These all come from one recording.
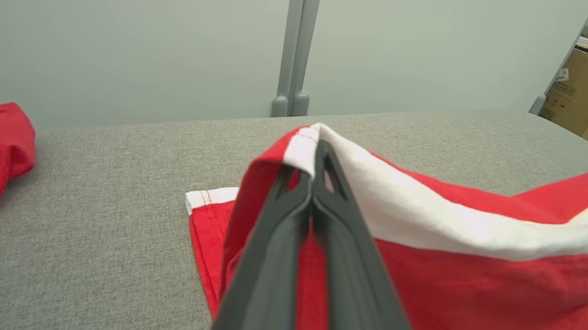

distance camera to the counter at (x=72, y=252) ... 221 mm
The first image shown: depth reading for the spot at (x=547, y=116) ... 1115 mm
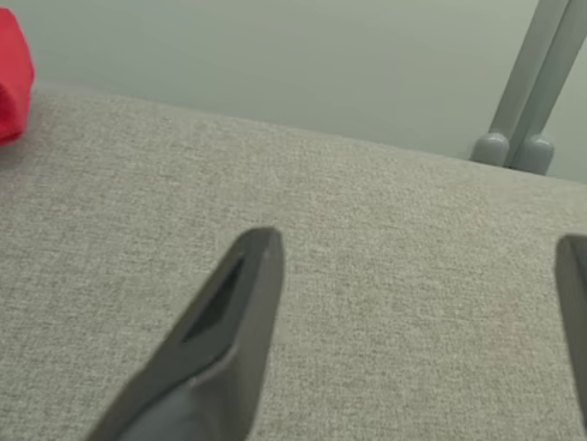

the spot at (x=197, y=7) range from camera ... 600 mm
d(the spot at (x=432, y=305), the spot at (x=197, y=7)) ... 414 mm
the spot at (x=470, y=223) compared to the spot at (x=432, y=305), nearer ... the spot at (x=432, y=305)
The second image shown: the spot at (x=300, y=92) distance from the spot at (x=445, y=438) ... 488 mm
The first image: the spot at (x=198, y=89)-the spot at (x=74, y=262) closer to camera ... the spot at (x=74, y=262)
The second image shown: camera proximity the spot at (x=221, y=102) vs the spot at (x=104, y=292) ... the spot at (x=104, y=292)
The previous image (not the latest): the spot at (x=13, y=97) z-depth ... 493 mm
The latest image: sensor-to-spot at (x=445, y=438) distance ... 221 mm
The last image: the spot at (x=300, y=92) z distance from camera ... 666 mm
